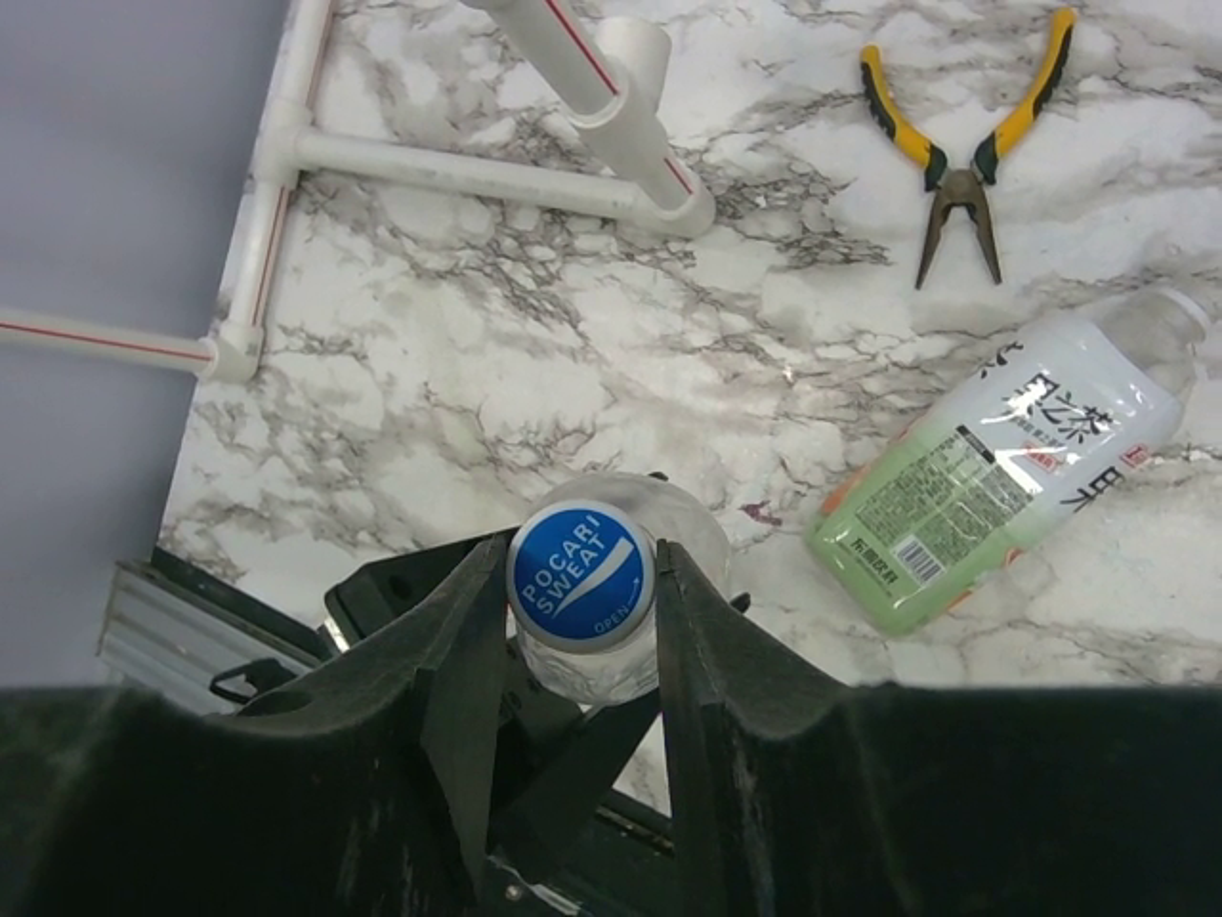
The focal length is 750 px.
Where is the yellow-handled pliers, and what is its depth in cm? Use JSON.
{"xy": [961, 190], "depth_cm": 42.3}
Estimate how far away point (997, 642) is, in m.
0.419
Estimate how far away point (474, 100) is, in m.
0.568
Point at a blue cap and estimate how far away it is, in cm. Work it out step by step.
Pixel: (579, 574)
Endpoints: (580, 501), (580, 652)
Size in the image = 652 − 501 = 151 px
Actual size ≈ 2.9 cm
Distance from the camera = focal length × actual size ÷ size in the image = 750 × 2.9 ÷ 151 = 14.4 cm
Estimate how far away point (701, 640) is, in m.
0.093
